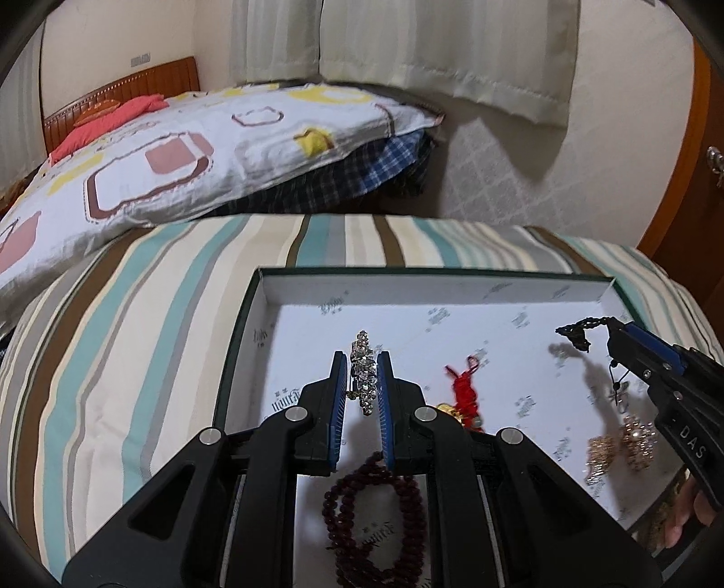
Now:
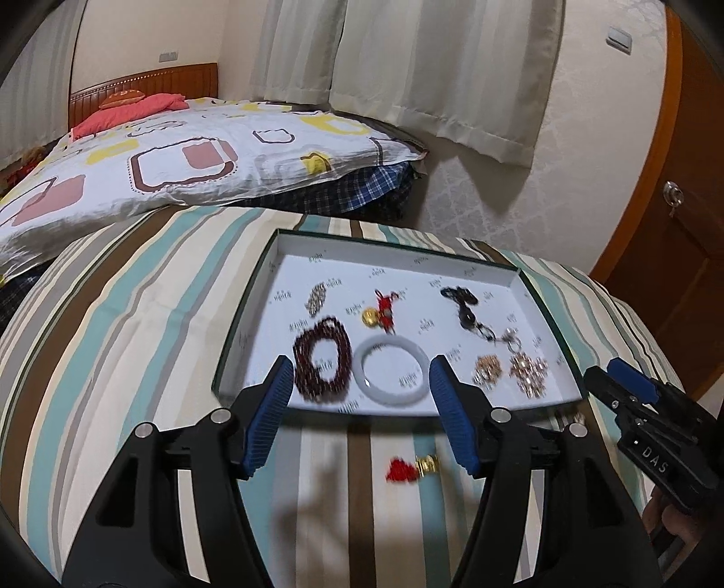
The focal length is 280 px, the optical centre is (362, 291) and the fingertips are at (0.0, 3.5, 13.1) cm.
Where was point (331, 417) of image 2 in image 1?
out of view
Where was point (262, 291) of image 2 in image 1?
[251, 386]
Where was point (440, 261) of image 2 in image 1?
[525, 285]
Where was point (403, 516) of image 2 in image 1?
out of view
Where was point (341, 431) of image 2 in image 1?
out of view
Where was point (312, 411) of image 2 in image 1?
out of view
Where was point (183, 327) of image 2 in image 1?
[145, 471]
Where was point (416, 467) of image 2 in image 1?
out of view
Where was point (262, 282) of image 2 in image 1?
[247, 372]
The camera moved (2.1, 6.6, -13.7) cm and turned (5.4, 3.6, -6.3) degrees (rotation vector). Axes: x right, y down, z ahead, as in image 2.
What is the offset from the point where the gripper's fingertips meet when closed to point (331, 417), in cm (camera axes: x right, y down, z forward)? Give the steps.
Match in image 1: out of view, so can't triangulate
Depth by eye ~ 16.9 cm
Right of the camera ~ -2.0 cm
Down from the camera ~ 8.2 cm
From the fingertips = (right, down, depth) - fingertips = (-2.0, 8.2, 16.9) - (0.0, 3.5, 13.1) = (-2.0, 4.7, 3.8) cm
If I closed now, would that point be between the fingertips? no
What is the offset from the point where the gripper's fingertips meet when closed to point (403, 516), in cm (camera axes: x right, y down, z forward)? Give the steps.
Match in image 1: out of view, so can't triangulate
Depth by eye ~ 14.0 cm
Right of the camera ~ 2.7 cm
Down from the camera ~ 15.0 cm
From the fingertips = (right, down, depth) - fingertips = (2.7, 15.0, 14.0) - (0.0, 3.5, 13.1) = (2.7, 11.5, 0.9) cm
If I closed now, would that point be between the fingertips? no
